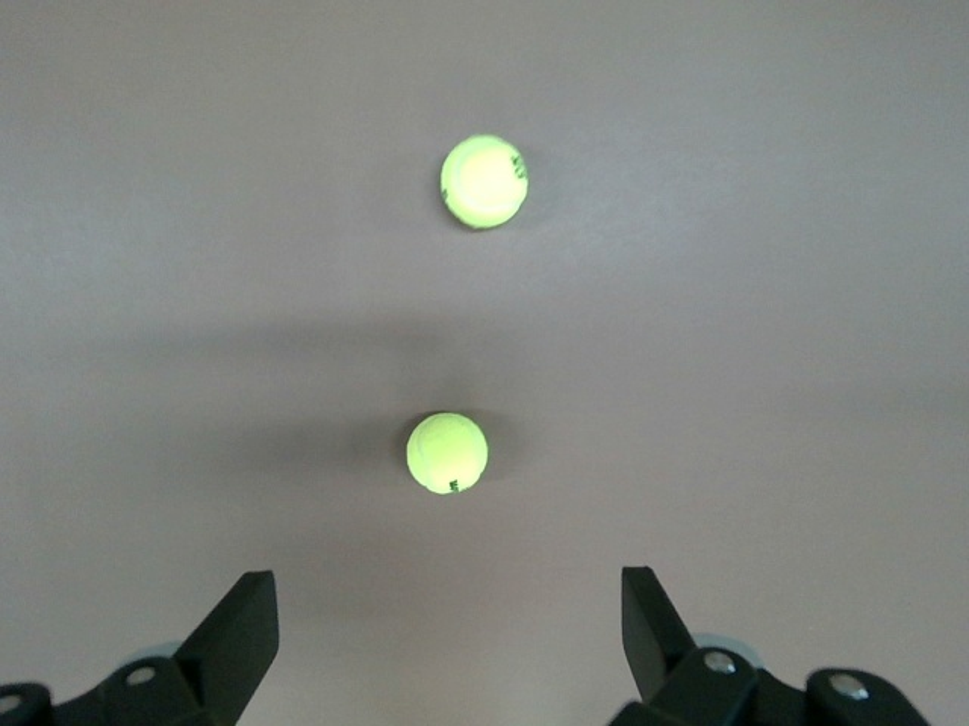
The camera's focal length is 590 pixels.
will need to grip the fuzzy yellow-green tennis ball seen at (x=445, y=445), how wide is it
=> Around 6.5 cm across.
